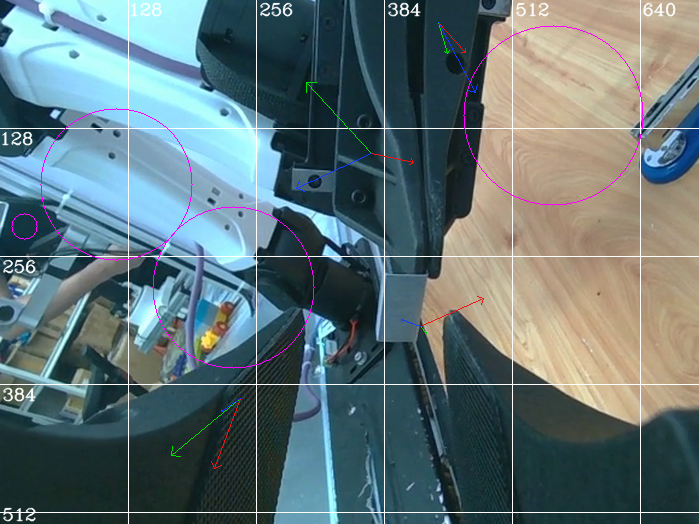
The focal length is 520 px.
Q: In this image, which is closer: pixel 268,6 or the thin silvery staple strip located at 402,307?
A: The thin silvery staple strip located at 402,307
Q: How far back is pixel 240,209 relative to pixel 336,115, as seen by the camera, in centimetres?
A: ~26.0 cm
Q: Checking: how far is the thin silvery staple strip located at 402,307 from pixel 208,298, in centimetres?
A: ~99.3 cm
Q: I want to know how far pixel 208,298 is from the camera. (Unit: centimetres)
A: ~109.8 cm
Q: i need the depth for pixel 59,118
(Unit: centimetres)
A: ~39.8 cm
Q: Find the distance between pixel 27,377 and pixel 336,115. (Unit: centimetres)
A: ~415.5 cm
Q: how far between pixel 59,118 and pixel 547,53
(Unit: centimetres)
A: ~44.9 cm
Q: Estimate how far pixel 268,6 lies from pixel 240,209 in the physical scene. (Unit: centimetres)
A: ~24.9 cm
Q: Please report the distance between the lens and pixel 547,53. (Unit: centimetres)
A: ~51.8 cm
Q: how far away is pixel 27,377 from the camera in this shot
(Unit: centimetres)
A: ~367.8 cm
